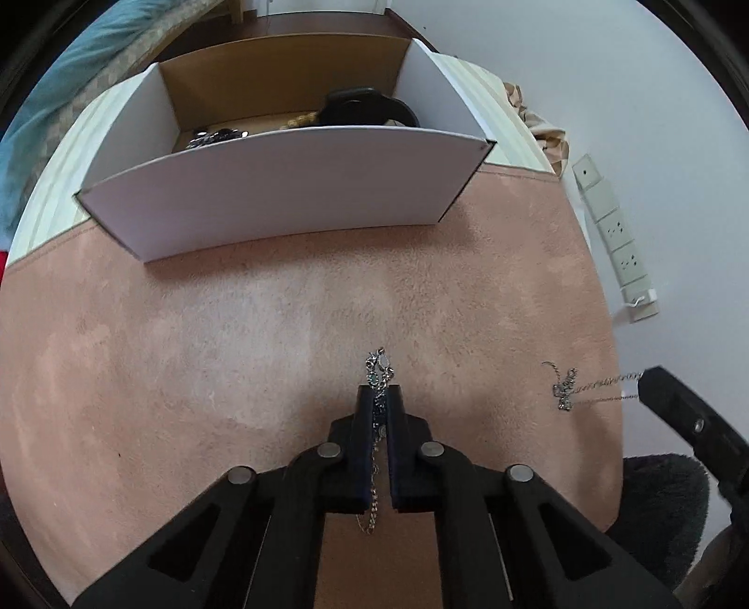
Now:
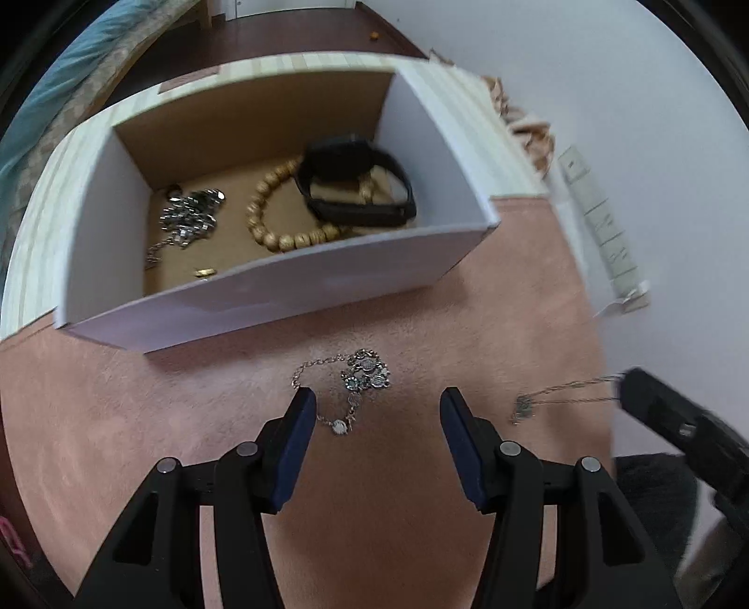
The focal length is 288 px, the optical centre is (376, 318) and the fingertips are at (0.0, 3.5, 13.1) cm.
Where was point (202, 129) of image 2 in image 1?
[235, 74]
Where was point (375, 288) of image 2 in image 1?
[377, 206]
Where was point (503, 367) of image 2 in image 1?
[511, 314]
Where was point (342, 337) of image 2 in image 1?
[344, 257]
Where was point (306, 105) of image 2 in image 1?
[329, 63]
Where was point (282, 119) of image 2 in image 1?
[307, 74]
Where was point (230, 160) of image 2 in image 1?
[256, 108]
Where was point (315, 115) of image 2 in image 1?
[337, 72]
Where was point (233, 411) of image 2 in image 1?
[219, 320]
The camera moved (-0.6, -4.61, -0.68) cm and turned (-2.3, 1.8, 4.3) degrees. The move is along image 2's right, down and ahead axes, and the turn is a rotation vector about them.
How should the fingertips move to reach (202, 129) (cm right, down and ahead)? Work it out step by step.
Same point in image 1: (235, 74)
Lens distortion: too large to triangulate
Depth by eye ≈ 12.0 cm
Right of the camera ≈ -10.3 cm
Down from the camera ≈ -11.3 cm
From the fingertips = (right, down, depth) - fingertips = (-10.3, -11.3, 12.0) - (0.0, 3.5, 13.1) = (-10.3, -14.8, -1.1) cm
Would closing now pinch that exact spot? no
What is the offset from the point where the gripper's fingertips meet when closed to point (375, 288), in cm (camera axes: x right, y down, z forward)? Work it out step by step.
Same point in image 1: (377, 206)
Lens distortion: small
With the camera's turn undone = (377, 206) rotated by (2.3, -1.8, -4.3) degrees = (359, 193)
Parallax in y = 193 - 288 = -95 px
Pixels from centre = 193 - 318 = -125 px
Depth = (focal length * move down - pixels from centre * move ahead) / parallax = (288 * (-4.61) - (-125) * (-0.68)) / (-95) = (-1327.68 - 85) / (-95) = -1412.68 / (-95) = 14.9 cm
Right of the camera = (x - centre x) * depth / focal length = (375 - 376) * 14.9 / 288 = -0.1 cm
Down from the camera = (y - centre y) * depth / focal length = (288 - 318) * 14.9 / 288 = -1.6 cm
From the fingertips = (right, down, depth) - fingertips = (-0.1, -1.6, 14.9) - (0.0, 3.5, 13.1) = (-0.1, -5.1, 1.8) cm
Would closing now pinch that exact spot? no
